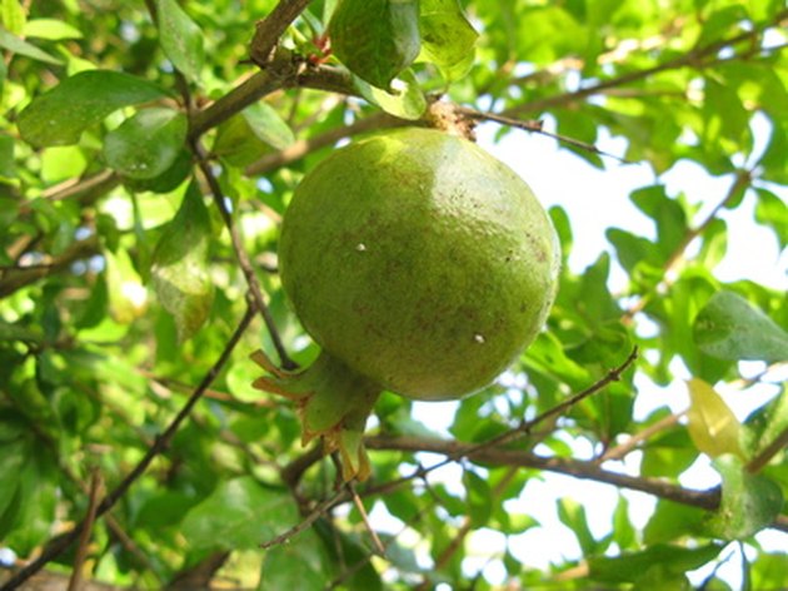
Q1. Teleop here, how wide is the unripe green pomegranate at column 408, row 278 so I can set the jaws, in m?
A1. Just about 0.07 m.

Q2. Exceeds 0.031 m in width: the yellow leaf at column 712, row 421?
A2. no

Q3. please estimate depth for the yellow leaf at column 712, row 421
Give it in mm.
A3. I'd estimate 417 mm.

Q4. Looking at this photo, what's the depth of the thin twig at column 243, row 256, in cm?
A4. Maybe 40 cm.

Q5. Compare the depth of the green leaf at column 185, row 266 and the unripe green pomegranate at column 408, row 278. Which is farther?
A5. the green leaf

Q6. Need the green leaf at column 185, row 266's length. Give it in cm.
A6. close to 5 cm

